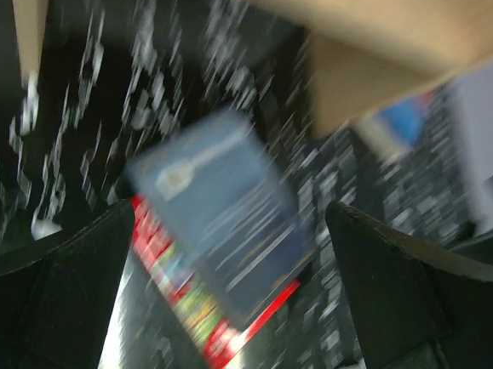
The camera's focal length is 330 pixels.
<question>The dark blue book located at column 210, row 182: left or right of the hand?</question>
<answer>Left.</answer>
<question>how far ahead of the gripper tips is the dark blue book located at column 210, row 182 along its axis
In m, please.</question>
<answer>0.146 meters.</answer>
